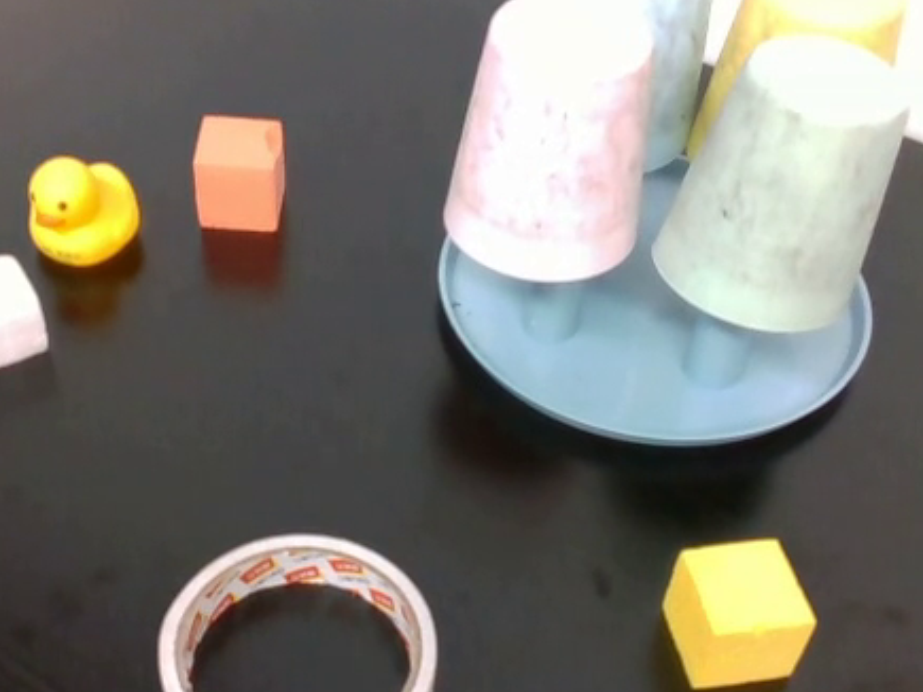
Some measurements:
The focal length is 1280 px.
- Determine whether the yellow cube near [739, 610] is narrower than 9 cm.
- Yes
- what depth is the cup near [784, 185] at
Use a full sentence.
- The photo places the cup near [784, 185] at a depth of 44.4 cm.
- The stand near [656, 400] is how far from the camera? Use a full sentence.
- The estimated depth of the stand near [656, 400] from the camera is 53.2 cm.
